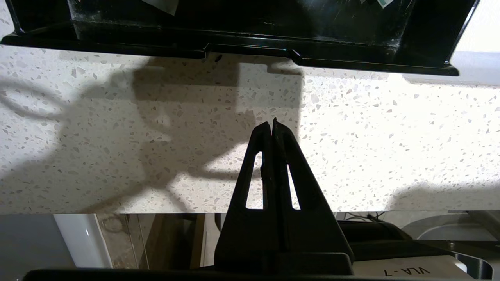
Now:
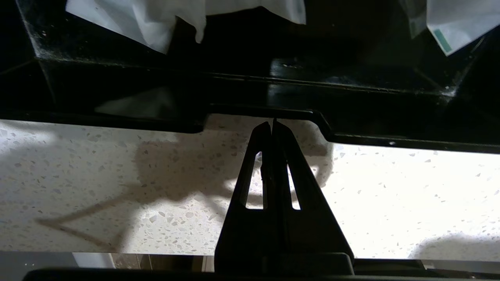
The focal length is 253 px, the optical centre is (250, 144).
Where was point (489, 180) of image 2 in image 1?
[442, 129]
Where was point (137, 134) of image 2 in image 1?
[147, 91]
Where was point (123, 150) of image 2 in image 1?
[135, 106]
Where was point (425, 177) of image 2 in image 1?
[389, 127]
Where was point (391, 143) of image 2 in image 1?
[344, 65]
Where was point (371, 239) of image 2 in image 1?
[351, 190]
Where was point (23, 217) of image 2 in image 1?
[44, 177]
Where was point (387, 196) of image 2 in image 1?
[359, 146]
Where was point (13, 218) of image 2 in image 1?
[35, 178]
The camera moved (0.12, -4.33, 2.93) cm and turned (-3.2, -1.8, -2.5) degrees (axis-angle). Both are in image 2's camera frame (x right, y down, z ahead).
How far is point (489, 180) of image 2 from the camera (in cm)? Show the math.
In image 1: (442, 129)
Lens distortion: small
Corrected for the turn = (442, 129) rotated by (3.2, 1.8, 2.5) degrees = (456, 123)
Parallax in y = 123 - 180 = -57 px
Pixels from centre = 123 - 144 = -21 px
Depth = (focal length × move down - pixels from centre × move ahead) / parallax = (253 × (-4.33) - (-21) × 2.93) / (-57) = (-1095.49 - (-61.53)) / (-57) = -1033.96 / (-57) = 18.1 cm
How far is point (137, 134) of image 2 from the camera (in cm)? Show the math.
In image 1: (147, 91)
Lens distortion: small
Corrected for the turn = (147, 91) rotated by (3.2, 1.8, 2.5) degrees = (158, 72)
Parallax in y = 72 - 134 = -62 px
Pixels from centre = 72 - 144 = -72 px
Depth = (focal length × move down - pixels from centre × move ahead) / parallax = (253 × (-4.33) - (-72) × 2.93) / (-62) = (-1095.49 - (-210.96)) / (-62) = -884.53 / (-62) = 14.3 cm
